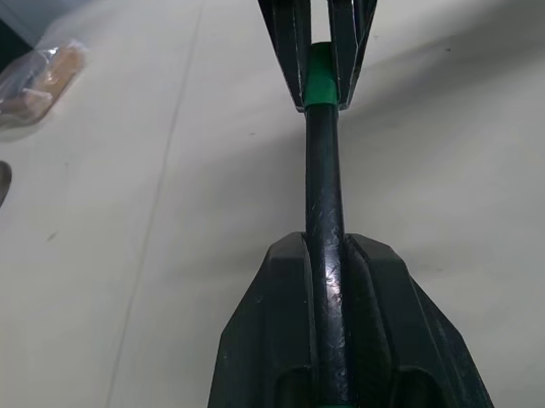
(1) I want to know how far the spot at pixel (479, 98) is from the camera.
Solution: 0.226 metres
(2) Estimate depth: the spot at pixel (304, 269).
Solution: 0.075 metres
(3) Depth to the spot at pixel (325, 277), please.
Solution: 0.086 metres
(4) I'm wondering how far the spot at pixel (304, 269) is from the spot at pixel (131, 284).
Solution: 0.229 metres
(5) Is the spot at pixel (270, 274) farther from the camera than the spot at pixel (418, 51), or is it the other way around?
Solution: The spot at pixel (418, 51)
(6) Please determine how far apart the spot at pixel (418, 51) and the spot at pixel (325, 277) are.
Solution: 0.234 metres
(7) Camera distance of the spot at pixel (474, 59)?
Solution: 0.244 metres
